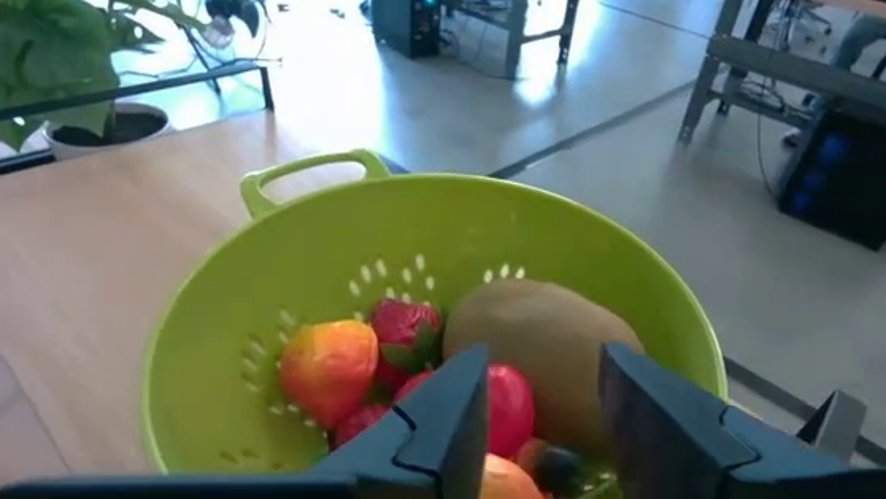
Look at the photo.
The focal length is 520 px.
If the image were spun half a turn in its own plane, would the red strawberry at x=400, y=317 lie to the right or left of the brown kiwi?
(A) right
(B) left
(A) right

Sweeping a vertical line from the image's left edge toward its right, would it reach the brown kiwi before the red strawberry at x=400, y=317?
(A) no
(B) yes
(A) no

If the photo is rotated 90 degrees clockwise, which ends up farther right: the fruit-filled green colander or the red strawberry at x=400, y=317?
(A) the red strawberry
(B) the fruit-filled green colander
(B) the fruit-filled green colander

